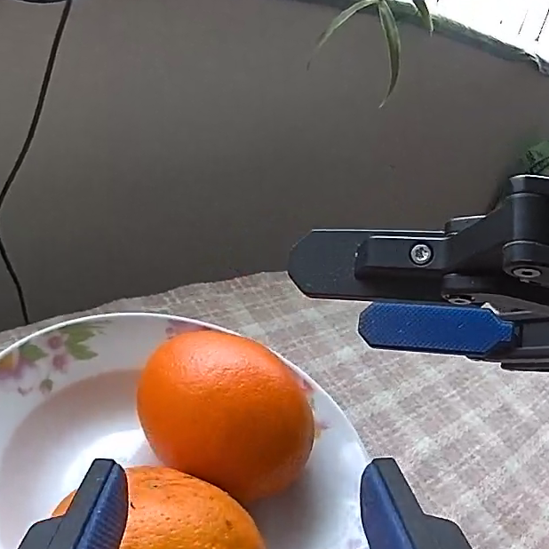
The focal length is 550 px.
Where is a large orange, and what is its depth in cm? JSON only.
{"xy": [222, 411], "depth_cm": 19.5}
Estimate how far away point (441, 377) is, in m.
0.34
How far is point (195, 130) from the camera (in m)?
0.41
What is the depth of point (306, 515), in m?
0.22
